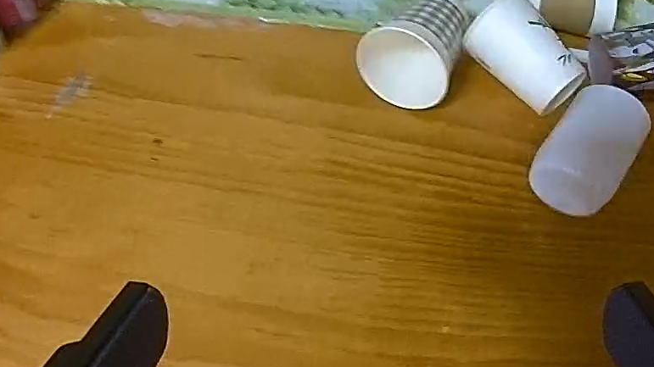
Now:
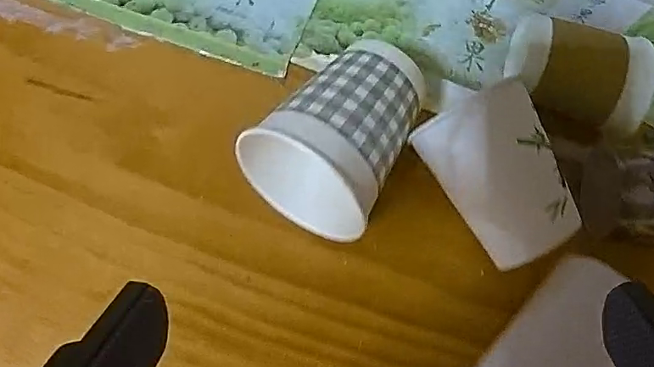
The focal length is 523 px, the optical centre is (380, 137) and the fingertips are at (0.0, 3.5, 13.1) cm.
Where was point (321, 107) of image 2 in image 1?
[407, 16]
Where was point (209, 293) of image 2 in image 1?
[348, 153]
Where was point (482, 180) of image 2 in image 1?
[512, 49]
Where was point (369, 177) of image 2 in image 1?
[443, 49]
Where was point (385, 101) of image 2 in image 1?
[443, 13]
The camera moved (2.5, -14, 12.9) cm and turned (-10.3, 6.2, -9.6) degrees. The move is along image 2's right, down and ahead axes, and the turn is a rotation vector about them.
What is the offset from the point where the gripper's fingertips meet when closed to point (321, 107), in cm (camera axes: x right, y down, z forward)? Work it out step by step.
Same point in image 1: (407, 16)
Lens distortion: small
With the camera's turn undone = (407, 16) rotated by (10.3, -6.2, 9.6) degrees = (380, -86)
Parallax in y = -86 - 107 = -193 px
Pixels from centre = -86 - 137 = -223 px
Depth = (focal length * move down - pixels from centre * move ahead) / parallax = (523 * (-14) - (-223) * 12.9) / (-193) = (-7322 - (-2876.7)) / (-193) = -4445.3 / (-193) = 23.0 cm
Right of the camera = (x - centre x) * depth / focal length = (321 - 380) * 23.0 / 523 = -2.6 cm
Down from the camera = (y - centre y) * depth / focal length = (107 - 137) * 23.0 / 523 = -1.3 cm
Offset = (right, down, depth) - fingertips = (-2.6, -1.3, 23.0) - (0.0, 3.5, 13.1) = (-2.6, -4.8, 9.9) cm
Between the fingers? no
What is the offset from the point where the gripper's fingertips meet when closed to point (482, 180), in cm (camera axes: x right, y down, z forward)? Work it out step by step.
Same point in image 1: (512, 49)
Lens distortion: small
With the camera's turn undone = (512, 49) rotated by (10.3, -6.2, 9.6) degrees = (479, -29)
Parallax in y = -29 - 180 = -209 px
Pixels from centre = -29 - 137 = -166 px
Depth = (focal length * move down - pixels from centre * move ahead) / parallax = (523 * (-14) - (-166) * 12.9) / (-209) = (-7322 - (-2141.4)) / (-209) = -5180.6 / (-209) = 24.8 cm
Right of the camera = (x - centre x) * depth / focal length = (482 - 380) * 24.8 / 523 = 4.8 cm
Down from the camera = (y - centre y) * depth / focal length = (180 - 137) * 24.8 / 523 = 2.0 cm
Offset = (right, down, depth) - fingertips = (4.8, 2.0, 24.8) - (0.0, 3.5, 13.1) = (4.8, -1.5, 11.7) cm
Between the fingers? no
